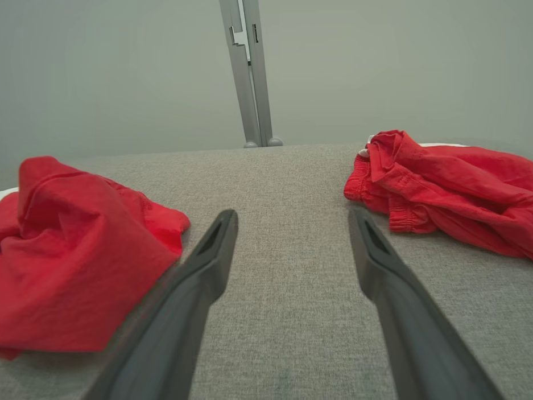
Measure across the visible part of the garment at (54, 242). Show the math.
True span ≈ 10.5 cm
Edge pixels: (53, 351), (55, 159)
Span in pixels = √((55 - 53)² + (351 - 159)²) = 192 px
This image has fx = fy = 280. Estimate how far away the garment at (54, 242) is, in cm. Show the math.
Depth = focal length × true span / span in pixels = 280 × 10.5 / 192 = 15.3 cm
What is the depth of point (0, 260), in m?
0.170
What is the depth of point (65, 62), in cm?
57.3
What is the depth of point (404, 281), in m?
0.077
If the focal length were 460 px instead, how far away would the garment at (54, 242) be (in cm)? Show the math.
Depth = focal length × true span / span in pixels = 460 × 10.5 / 192 = 25.2 cm
